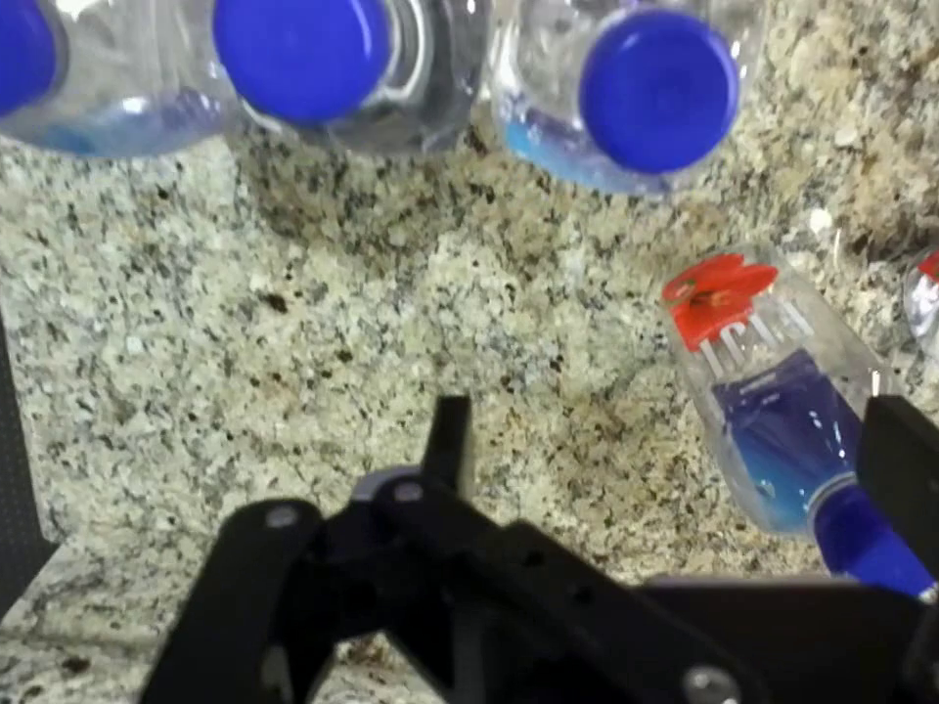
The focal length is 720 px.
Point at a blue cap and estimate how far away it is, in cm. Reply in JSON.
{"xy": [661, 69], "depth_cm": 13.0}
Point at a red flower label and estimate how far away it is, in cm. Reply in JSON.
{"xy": [709, 294], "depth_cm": 29.9}
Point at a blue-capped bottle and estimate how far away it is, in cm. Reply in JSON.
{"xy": [91, 79], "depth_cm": 15.4}
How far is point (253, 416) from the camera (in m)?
0.377
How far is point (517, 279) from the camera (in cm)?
34.4
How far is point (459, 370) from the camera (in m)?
0.367
